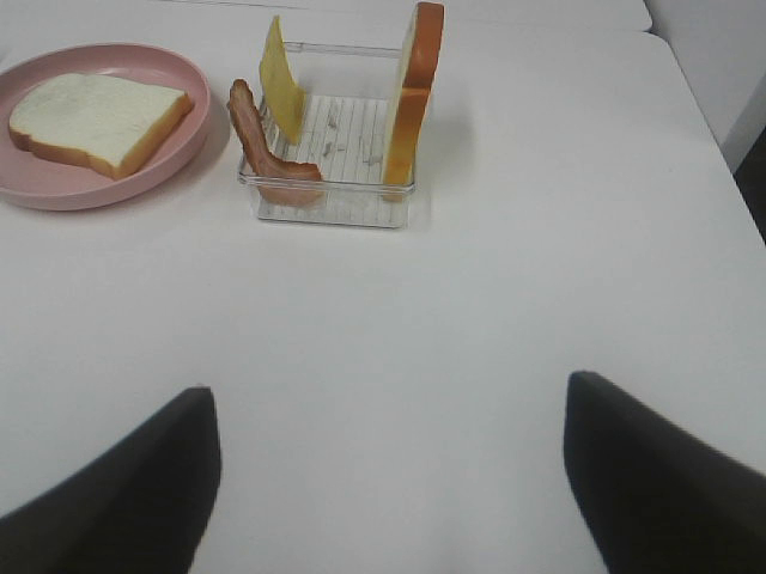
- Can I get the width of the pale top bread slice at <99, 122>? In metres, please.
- My estimate is 0.133 m.
